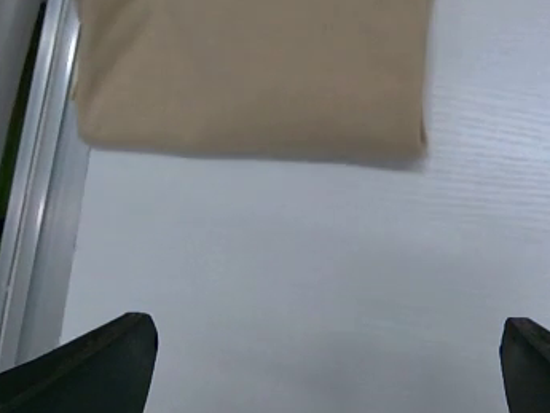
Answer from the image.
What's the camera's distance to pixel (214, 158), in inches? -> around 14.0 inches
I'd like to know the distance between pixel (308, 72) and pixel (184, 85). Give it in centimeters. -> around 7.0 centimeters
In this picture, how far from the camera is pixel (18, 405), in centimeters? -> around 9.4 centimeters
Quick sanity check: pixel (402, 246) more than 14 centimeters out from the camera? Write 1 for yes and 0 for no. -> 1
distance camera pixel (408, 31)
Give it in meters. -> around 0.296 meters
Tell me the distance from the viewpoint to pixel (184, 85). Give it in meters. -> around 0.341 meters
